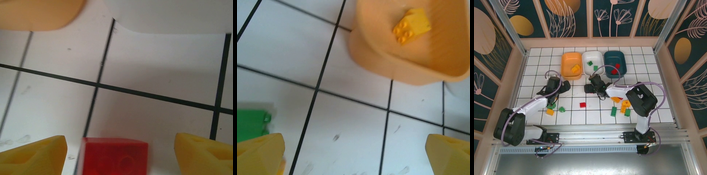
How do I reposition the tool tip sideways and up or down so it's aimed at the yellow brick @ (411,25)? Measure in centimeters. 8.3 cm right, 6.1 cm up.
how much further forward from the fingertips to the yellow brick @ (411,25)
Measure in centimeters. 15.7 cm.
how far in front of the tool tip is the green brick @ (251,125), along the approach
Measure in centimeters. 3.3 cm.
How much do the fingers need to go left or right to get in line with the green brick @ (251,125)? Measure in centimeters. 9.4 cm left.
